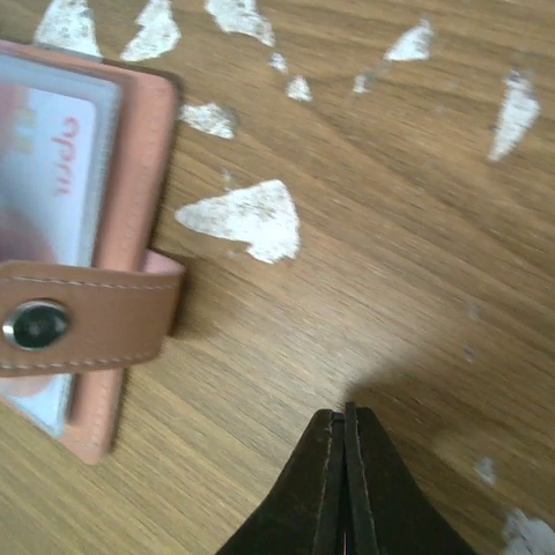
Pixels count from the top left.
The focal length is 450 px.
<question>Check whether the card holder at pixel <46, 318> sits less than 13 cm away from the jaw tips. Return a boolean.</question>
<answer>True</answer>
